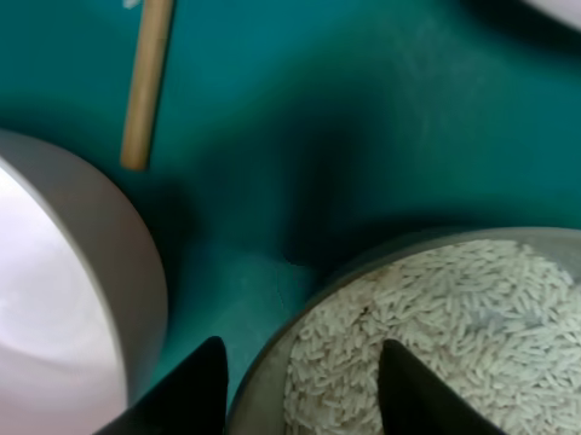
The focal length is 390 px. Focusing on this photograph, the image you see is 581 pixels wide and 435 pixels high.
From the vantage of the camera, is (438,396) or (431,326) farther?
(431,326)

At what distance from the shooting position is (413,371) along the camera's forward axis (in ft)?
0.24

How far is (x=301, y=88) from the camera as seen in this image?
11.4 centimetres

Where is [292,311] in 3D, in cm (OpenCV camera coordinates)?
(0.1, 3.1, 13.0)

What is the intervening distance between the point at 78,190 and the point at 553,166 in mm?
128

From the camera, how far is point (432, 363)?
0.12m

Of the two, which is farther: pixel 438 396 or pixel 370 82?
pixel 370 82

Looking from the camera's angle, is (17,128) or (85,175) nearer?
(85,175)

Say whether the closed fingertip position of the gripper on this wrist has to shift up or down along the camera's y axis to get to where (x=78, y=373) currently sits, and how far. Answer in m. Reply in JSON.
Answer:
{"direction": "down", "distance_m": 0.021}

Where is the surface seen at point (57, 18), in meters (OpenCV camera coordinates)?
(-0.071, -0.060, 0.120)

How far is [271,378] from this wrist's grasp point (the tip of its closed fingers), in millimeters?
25

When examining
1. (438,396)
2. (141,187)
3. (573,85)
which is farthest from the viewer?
(141,187)

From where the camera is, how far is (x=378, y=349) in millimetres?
116

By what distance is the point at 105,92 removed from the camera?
0.402 feet

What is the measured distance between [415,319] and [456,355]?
0.69 inches

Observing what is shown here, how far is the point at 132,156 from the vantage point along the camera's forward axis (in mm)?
124

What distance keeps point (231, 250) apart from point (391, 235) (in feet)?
0.17

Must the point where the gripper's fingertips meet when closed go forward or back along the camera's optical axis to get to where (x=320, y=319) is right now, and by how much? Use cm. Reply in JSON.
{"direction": "forward", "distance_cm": 2.1}

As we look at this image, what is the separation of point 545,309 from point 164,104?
5.03 inches

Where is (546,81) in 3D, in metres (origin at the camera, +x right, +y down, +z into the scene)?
(0.071, -0.038, 0.105)

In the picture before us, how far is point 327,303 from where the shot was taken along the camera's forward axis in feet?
0.38

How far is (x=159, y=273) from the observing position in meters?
0.12

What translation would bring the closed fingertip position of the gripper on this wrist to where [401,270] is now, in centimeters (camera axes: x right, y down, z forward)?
(2.9, -1.9, 1.7)

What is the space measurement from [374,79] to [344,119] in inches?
0.55

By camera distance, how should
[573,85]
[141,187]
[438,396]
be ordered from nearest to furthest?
1. [438,396]
2. [573,85]
3. [141,187]

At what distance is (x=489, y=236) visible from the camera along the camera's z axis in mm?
106
